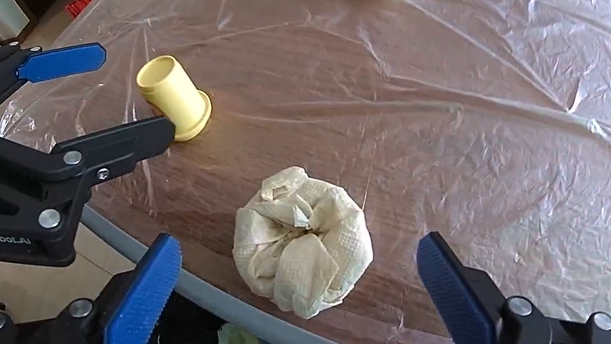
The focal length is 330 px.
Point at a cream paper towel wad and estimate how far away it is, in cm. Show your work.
Location: (300, 238)
Endpoints: (257, 294), (344, 191)
Apparent size = √((344 - 257)² + (294 - 191)²) = 135 px
Real size ≈ 5.2 cm
Depth = focal length · real size / apparent size = 330 · 5.2 / 135 = 12.7 cm
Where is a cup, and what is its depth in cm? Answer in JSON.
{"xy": [165, 84], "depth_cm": 15.4}
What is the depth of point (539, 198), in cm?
13.2
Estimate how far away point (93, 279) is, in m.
1.00
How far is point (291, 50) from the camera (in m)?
0.20
